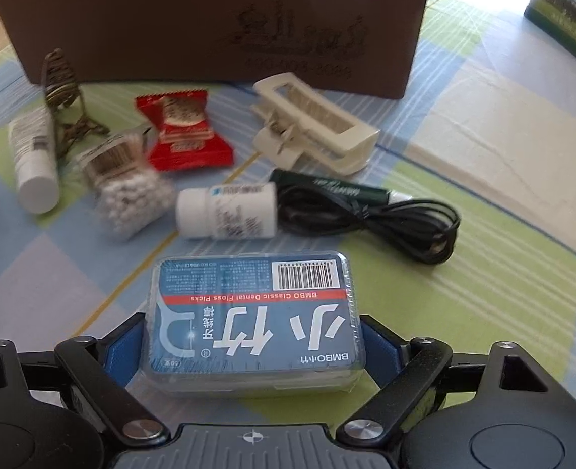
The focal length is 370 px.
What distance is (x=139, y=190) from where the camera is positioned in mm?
176

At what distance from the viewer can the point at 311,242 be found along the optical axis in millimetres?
188

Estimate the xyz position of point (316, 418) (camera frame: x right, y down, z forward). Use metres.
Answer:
(0.013, 0.070, 0.130)

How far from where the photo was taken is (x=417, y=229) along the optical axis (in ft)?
0.583

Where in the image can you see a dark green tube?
(329, 189)

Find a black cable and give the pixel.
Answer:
(405, 224)

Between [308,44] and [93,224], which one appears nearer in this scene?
[93,224]

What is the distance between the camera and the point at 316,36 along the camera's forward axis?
0.229 m

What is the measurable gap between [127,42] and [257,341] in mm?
251

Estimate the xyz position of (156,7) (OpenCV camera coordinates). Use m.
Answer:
(-0.089, -0.162, 0.217)

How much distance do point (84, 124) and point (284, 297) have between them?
0.207 m

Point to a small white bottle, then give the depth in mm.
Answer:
[229, 214], 176 mm

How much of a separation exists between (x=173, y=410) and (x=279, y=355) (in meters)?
0.058

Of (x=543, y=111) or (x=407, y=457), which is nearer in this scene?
(x=407, y=457)

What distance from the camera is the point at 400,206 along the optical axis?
18.4cm

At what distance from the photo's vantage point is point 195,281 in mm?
114

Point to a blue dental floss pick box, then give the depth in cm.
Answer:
(254, 315), 10.9 cm

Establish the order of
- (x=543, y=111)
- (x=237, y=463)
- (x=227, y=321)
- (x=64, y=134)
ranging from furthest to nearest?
(x=543, y=111)
(x=64, y=134)
(x=227, y=321)
(x=237, y=463)

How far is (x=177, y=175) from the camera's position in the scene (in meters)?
0.211

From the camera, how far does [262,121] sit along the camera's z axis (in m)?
0.233

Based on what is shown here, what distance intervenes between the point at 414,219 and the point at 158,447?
159 millimetres
